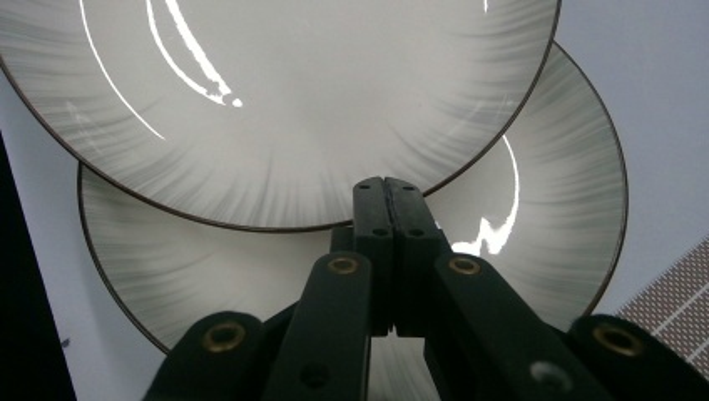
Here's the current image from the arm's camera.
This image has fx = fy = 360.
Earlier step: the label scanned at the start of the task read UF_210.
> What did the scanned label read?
UF_210
> So which is further, the top plate @ <318, 91> or the spot at <530, 76>? Reply in plain English.
Between the top plate @ <318, 91> and the spot at <530, 76>, the greater distance from the camera belongs to the top plate @ <318, 91>.
> Has the spot at <96, 278> got more than 3 inches of space between it and the camera?
Yes
> what depth is the spot at <437, 39> at
I need it in inches. Reply in plain English.
The range from the camera to the spot at <437, 39> is 6.2 inches.
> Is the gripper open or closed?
Closed
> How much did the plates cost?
I can't tell the plates' price from the photo.
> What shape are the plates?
Round
